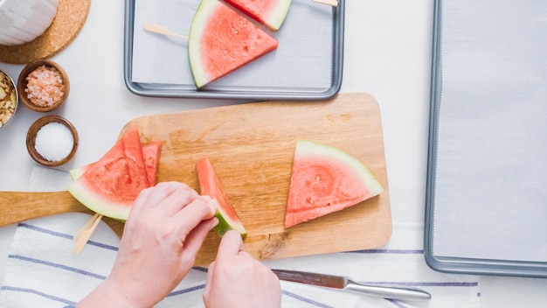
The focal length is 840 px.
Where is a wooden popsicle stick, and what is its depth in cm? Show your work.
Pixel: (162, 31)
Edge pixels: (143, 24), (187, 38)
Size in the image = √((187 - 143)² + (38 - 24)²) = 46 px
Real size ≈ 5.7 cm
Distance = focal length · real size / size in the image = 840 · 5.7 / 46 = 104.1 cm
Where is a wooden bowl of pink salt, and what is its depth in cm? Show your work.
Pixel: (43, 86)
Edge pixels: (20, 99), (65, 72)
Size in the image = √((65 - 20)² + (99 - 72)²) = 52 px
Real size ≈ 6.5 cm
Distance = focal length · real size / size in the image = 840 · 6.5 / 52 = 105.0 cm
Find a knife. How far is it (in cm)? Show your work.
Pixel: (354, 285)
Edge pixels: (272, 269), (429, 297)
Size in the image = √((429 - 272)² + (297 - 269)²) = 159 px
Real size ≈ 19.7 cm
Distance = focal length · real size / size in the image = 840 · 19.7 / 159 = 104.1 cm
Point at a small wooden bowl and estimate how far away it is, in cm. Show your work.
Pixel: (24, 85)
Edge pixels: (17, 90), (67, 78)
Size in the image = √((67 - 17)² + (90 - 78)²) = 51 px
Real size ≈ 6.3 cm
Distance = focal length · real size / size in the image = 840 · 6.3 / 51 = 103.8 cm
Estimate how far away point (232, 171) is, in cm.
104.5
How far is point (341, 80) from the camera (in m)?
1.038
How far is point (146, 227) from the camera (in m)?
0.948
